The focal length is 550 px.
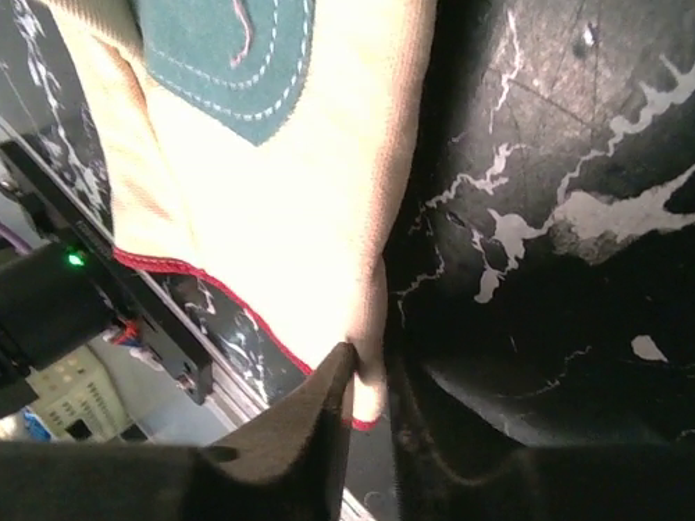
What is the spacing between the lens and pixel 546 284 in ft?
0.33

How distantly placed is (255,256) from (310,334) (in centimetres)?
2.8

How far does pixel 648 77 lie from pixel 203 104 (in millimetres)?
104

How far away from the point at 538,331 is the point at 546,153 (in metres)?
0.04

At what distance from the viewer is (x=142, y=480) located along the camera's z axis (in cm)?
3.2

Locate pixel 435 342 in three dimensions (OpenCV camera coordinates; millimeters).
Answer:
(22, 21, 137)

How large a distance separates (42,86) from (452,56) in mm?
232

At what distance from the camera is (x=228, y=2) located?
11.1 cm

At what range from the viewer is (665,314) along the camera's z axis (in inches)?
3.32

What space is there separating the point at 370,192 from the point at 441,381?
6.2 centimetres

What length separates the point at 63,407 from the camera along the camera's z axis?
615 millimetres

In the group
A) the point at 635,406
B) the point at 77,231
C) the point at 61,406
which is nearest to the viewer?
the point at 635,406

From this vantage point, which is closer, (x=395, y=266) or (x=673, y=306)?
(x=673, y=306)

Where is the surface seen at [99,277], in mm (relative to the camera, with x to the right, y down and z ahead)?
(-142, 10, 320)

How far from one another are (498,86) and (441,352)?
7.3 centimetres

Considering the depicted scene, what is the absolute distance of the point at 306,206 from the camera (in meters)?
0.13

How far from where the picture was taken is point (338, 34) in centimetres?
9.4

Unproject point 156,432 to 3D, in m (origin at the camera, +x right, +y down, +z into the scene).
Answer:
(-0.225, 0.204, 0.647)

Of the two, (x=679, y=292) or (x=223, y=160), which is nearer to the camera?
(x=679, y=292)

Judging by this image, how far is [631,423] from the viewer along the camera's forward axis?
4.01 inches

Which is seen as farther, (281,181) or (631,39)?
(281,181)

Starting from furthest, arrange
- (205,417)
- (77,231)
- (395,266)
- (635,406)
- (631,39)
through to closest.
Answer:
(205,417)
(77,231)
(395,266)
(635,406)
(631,39)

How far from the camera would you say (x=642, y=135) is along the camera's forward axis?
0.239ft
